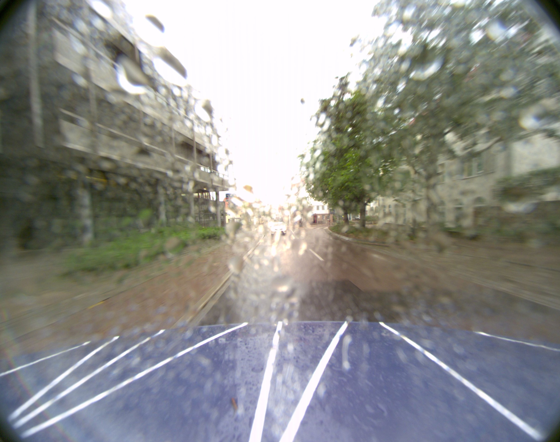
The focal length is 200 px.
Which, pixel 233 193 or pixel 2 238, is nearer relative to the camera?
pixel 2 238

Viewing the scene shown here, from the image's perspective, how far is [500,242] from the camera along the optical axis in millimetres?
9101

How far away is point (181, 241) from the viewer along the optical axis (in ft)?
27.2

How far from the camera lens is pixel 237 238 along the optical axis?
1783 cm

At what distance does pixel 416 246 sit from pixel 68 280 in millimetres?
12217

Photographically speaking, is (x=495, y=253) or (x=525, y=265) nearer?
(x=525, y=265)

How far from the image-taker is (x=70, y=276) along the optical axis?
14.8 ft

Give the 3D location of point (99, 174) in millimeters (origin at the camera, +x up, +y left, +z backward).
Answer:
(3216, 12082, -13056)

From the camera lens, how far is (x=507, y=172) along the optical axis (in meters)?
11.1

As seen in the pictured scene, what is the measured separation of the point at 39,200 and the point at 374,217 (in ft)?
135

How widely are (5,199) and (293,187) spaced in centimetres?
6019

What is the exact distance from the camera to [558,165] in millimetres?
10693

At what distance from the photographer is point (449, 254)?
7799 millimetres

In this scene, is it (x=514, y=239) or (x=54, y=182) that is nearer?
(x=514, y=239)

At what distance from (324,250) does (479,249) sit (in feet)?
20.7

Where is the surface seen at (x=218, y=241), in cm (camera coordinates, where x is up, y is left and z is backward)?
(-119, 416, -1299)

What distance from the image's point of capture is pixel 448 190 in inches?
618

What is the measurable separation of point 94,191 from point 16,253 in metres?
4.53

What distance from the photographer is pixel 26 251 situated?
964 cm

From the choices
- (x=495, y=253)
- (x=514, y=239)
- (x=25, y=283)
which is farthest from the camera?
(x=514, y=239)

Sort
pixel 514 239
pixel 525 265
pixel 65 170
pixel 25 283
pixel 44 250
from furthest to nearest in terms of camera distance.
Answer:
pixel 65 170 → pixel 44 250 → pixel 514 239 → pixel 525 265 → pixel 25 283

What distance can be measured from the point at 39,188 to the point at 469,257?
19245 millimetres

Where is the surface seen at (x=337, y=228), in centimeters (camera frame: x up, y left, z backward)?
(-64, -643, -2242)
